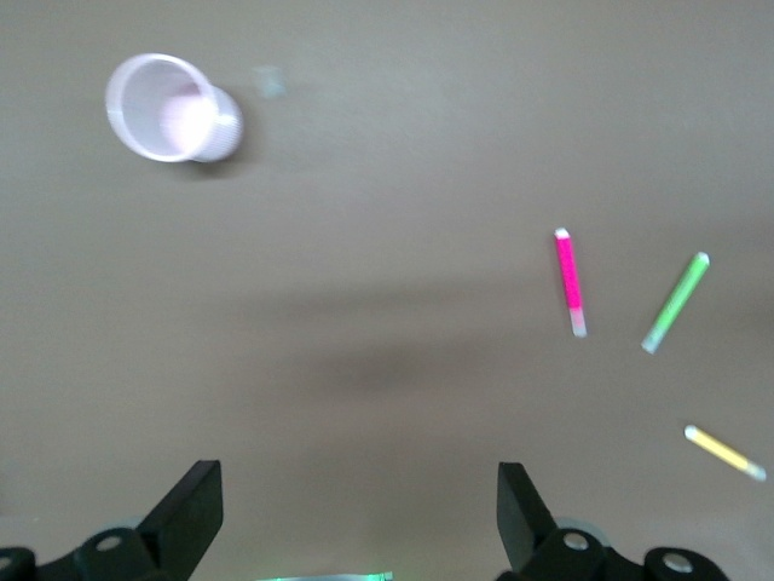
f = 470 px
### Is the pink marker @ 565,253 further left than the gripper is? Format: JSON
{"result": false}

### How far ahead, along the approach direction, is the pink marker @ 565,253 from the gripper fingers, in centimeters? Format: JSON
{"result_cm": 38.8}

